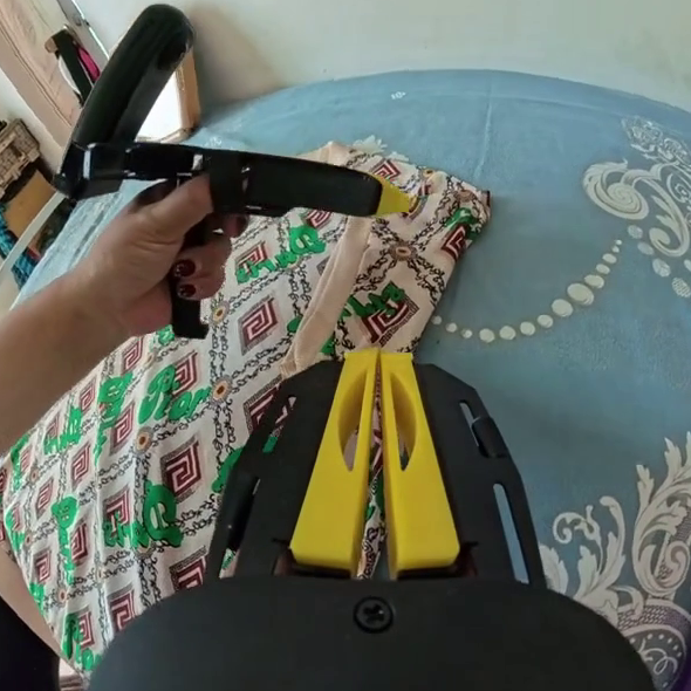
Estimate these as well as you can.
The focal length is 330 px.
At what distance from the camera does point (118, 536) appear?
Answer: about 22.7 cm
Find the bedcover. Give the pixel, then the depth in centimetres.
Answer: (630, 259), 21.0 cm
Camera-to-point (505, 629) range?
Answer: about 3.7 cm
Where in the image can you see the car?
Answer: I can't tell, because I don't see any car.
